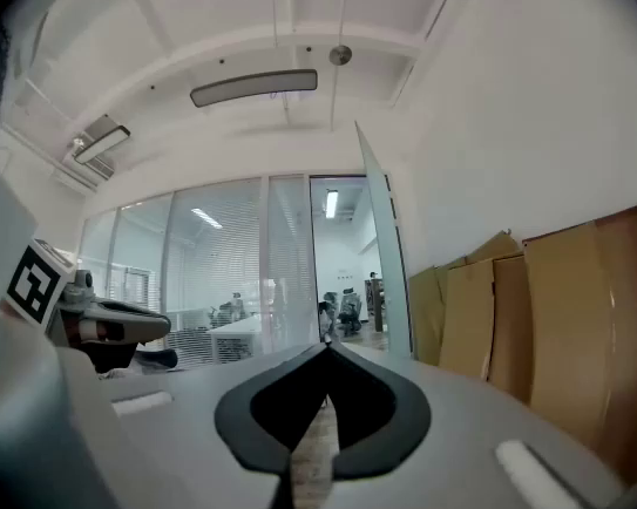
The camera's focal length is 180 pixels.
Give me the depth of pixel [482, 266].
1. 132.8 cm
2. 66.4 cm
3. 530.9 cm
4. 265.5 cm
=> 2
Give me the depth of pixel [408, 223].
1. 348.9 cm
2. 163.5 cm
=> 2
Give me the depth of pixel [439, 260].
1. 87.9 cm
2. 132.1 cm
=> 2
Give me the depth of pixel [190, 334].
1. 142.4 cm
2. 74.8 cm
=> 1
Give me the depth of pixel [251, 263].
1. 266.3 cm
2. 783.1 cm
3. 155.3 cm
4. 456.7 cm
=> 3
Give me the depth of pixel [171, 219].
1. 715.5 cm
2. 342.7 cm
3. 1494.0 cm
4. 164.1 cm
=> 4
